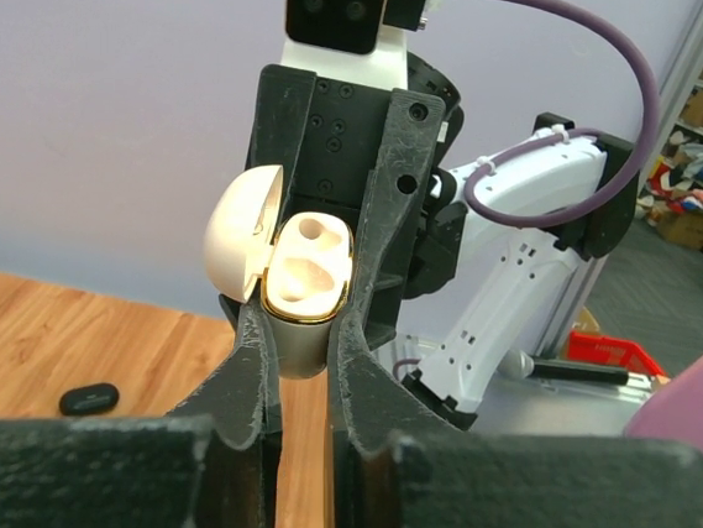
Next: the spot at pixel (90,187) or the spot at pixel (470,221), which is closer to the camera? The spot at pixel (470,221).
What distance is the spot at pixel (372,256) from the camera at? About 17.8 centimeters.
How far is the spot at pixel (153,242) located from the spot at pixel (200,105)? About 23.8 centimeters.
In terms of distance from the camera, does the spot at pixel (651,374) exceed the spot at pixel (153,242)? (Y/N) Y.
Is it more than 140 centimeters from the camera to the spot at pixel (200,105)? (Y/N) N.
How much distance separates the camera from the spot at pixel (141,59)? About 71.4 centimeters.
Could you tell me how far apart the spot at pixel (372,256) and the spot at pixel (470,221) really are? About 23.0 centimeters.
